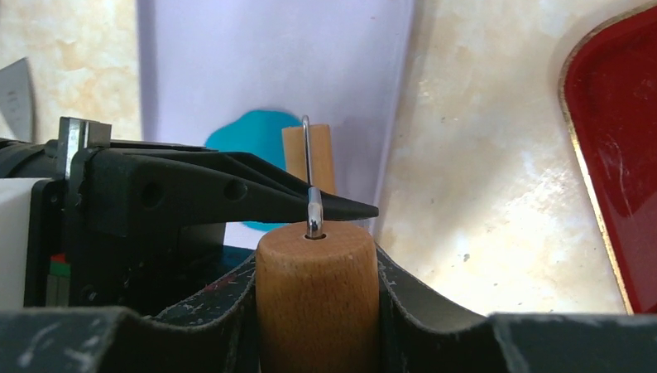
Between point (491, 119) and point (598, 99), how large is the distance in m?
0.053

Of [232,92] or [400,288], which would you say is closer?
[400,288]

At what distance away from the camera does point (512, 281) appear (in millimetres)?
230

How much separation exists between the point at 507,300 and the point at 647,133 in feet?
0.410

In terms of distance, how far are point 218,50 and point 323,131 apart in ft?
0.439

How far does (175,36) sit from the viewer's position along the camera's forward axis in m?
0.292

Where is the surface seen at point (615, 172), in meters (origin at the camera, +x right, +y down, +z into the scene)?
(0.156, -0.007, 0.191)

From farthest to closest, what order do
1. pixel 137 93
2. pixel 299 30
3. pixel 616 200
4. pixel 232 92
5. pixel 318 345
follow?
pixel 137 93 > pixel 232 92 > pixel 299 30 > pixel 616 200 > pixel 318 345

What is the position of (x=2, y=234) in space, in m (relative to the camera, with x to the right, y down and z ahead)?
(-0.082, 0.012, 0.089)

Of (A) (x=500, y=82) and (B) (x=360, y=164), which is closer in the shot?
(A) (x=500, y=82)

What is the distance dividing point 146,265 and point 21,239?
0.126 feet

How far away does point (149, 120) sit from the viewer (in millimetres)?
321

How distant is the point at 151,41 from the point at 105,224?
262mm

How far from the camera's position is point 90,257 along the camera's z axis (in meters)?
0.102

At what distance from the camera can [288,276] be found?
0.082m

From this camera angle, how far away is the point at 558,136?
0.655 feet

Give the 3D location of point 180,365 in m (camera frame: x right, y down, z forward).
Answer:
(-0.013, 0.016, 0.031)

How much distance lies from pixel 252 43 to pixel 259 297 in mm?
227

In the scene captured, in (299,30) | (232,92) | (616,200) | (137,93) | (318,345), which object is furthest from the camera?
(137,93)

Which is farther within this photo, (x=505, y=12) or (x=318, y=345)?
(x=505, y=12)

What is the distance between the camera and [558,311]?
22.3 centimetres

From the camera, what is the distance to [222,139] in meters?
0.296

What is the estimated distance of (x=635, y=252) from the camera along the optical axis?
196 millimetres
